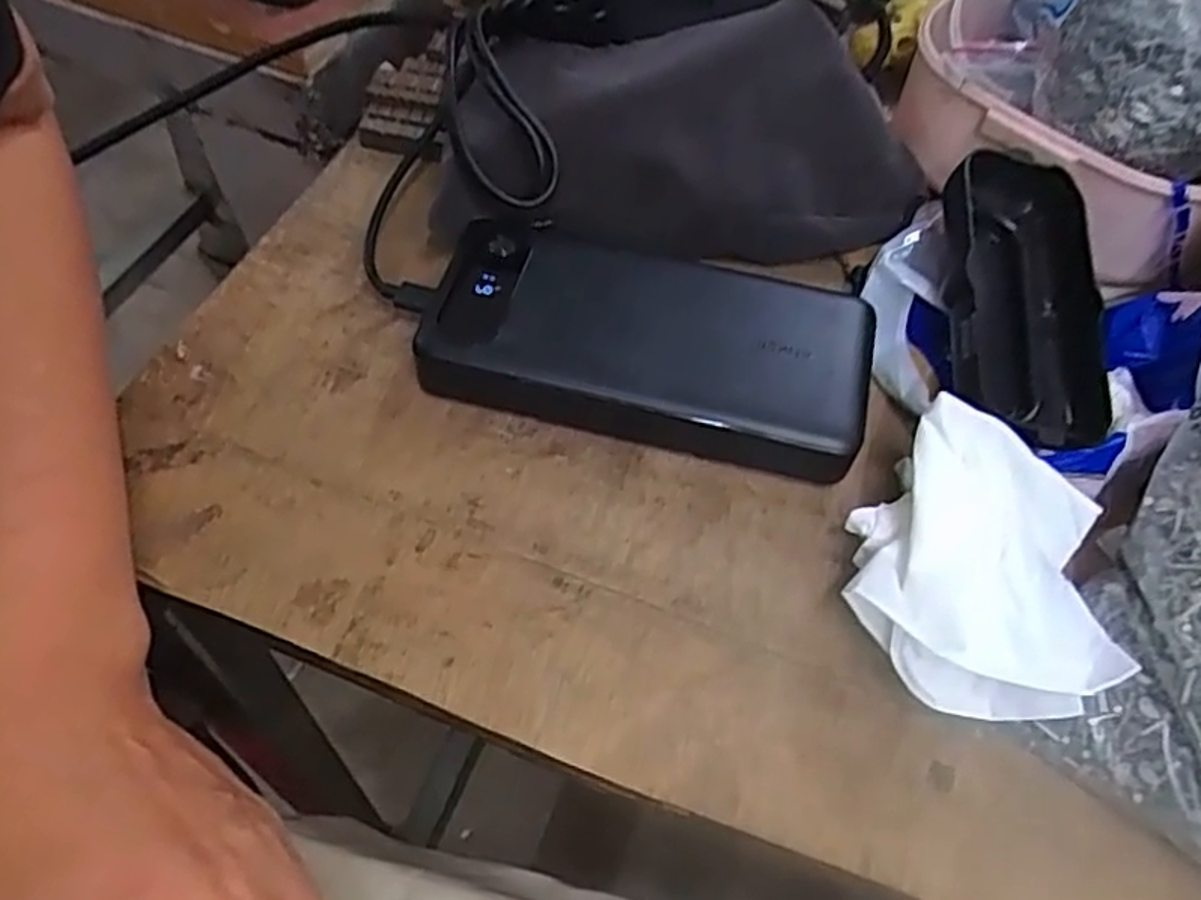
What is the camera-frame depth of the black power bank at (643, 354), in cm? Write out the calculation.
Edges: (423, 313), (867, 413)
Actual size parallel to the image plane ≈ 16.4 cm
Size in the image = √((867 − 423)² + (413 − 313)²) = 455 px
Focal length ≈ 900 px
Distance from the camera = focal length × actual size / size in the image = 900 × 16.4 / 455 = 32.4 cm
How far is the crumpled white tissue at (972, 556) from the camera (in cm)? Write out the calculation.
Edges: (851, 513), (1083, 712)
Actual size parallel to the image plane ≈ 9.3 cm
Size in the image = √((1083 − 851)² + (712 − 513)²) = 306 px
Distance from the camera = focal length × actual size / size in the image = 900 × 9.3 / 306 = 27.4 cm
